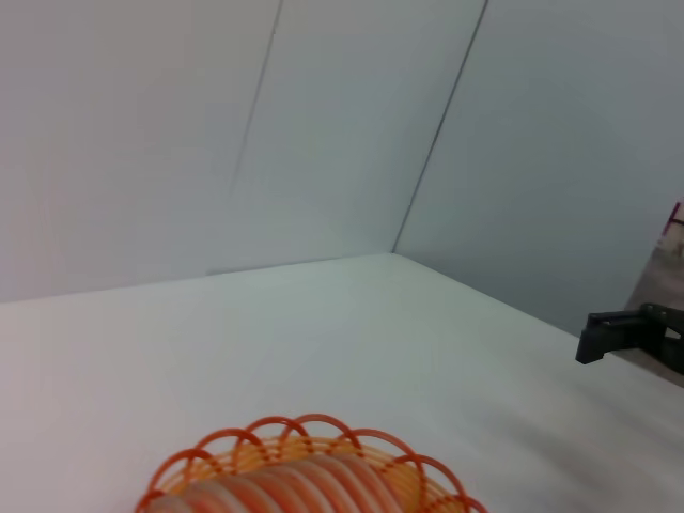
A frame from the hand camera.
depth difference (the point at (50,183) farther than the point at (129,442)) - 3.4 in.
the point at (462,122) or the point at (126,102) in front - The point at (126,102).
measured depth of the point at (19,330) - 17.2 in.
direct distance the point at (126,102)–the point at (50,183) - 3.1 in.
